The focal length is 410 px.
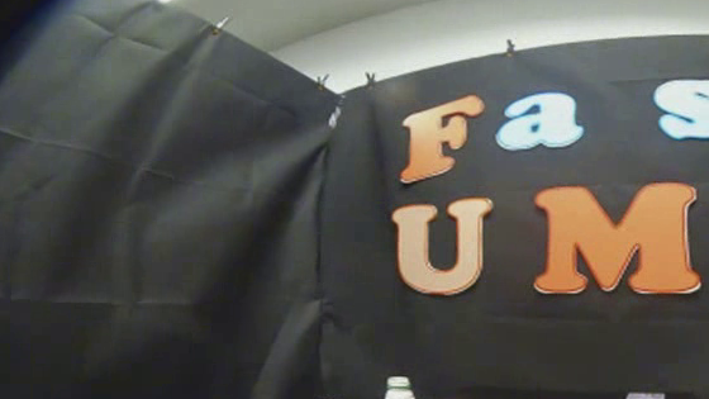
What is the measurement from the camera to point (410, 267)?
1.07m

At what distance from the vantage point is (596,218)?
2.571ft

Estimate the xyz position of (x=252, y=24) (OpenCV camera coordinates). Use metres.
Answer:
(-0.909, -1.433, 2.723)

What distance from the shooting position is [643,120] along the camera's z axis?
776 mm

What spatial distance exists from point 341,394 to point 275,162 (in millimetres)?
776

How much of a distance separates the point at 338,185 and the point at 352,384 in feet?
2.19

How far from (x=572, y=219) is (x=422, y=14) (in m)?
1.97

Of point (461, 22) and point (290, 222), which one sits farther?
point (461, 22)

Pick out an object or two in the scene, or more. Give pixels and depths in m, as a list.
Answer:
- green label (399,397): 0.588 m

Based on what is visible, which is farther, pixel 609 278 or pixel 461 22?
pixel 461 22

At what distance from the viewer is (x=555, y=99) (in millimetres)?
950

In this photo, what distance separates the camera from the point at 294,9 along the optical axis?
2551 millimetres

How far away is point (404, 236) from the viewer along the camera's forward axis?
3.661 ft

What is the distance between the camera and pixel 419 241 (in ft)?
3.54

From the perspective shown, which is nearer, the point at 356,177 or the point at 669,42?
the point at 669,42

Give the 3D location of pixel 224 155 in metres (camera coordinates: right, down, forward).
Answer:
(-0.376, -0.148, 1.118)

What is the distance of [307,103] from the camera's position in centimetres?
138.5

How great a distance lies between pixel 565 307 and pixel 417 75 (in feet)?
3.09
